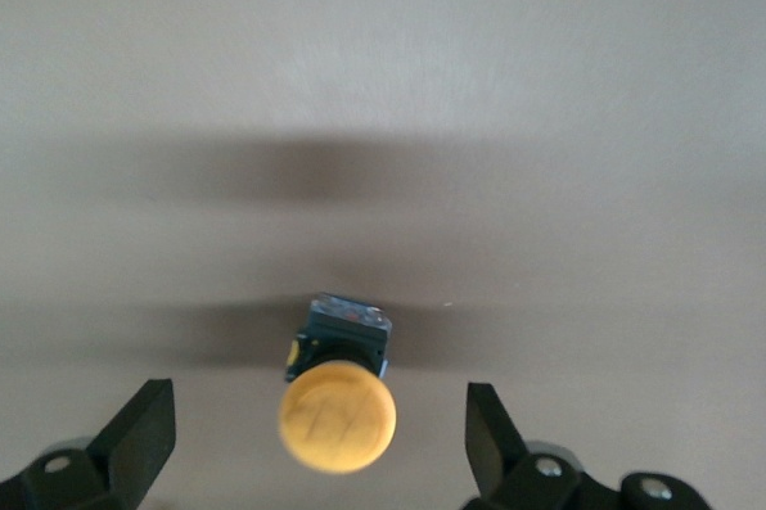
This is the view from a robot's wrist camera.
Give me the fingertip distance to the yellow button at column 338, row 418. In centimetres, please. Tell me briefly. Roughly 0.8 centimetres.
